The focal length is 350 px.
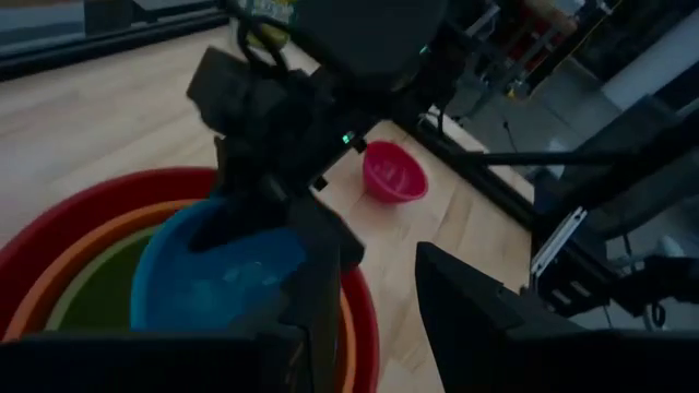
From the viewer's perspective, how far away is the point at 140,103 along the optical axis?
456 mm

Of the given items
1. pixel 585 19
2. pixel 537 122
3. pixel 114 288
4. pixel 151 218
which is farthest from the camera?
pixel 537 122

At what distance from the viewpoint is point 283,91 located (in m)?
0.194

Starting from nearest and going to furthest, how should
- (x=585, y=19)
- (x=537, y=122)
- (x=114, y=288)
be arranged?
(x=114, y=288) → (x=585, y=19) → (x=537, y=122)

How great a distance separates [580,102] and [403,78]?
5897mm

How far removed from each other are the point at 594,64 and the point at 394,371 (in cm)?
540.5

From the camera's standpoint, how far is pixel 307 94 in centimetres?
22.5

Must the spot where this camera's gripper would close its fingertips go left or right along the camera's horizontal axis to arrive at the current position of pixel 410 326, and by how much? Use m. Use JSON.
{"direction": "right", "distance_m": 0.064}

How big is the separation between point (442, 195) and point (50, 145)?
57.5 cm

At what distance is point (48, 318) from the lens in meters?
0.214

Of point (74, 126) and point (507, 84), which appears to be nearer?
point (74, 126)

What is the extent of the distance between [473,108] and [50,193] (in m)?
3.426

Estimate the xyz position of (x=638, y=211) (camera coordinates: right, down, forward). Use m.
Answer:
(1.447, 0.056, 1.769)

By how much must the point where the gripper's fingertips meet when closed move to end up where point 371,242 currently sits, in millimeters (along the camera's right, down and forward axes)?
(18, 42, 399)

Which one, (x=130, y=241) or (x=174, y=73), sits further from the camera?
(x=174, y=73)

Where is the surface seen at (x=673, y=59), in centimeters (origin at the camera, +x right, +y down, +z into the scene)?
(355.5, -155.9, 388.1)

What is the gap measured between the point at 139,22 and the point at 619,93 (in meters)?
5.317

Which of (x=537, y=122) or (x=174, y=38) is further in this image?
(x=537, y=122)

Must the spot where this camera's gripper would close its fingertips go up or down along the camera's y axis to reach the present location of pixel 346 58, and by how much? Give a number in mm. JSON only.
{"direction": "up", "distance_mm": 82}

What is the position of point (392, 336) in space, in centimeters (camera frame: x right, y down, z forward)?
(5.0, 16.8, 43.4)

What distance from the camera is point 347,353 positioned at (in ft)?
0.922

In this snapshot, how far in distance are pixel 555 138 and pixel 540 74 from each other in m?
0.696

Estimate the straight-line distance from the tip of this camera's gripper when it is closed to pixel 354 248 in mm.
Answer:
101

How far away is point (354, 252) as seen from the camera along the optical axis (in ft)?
0.691

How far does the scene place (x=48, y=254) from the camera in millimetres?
225

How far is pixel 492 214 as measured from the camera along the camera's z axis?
2.345 feet

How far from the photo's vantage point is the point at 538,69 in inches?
146.18
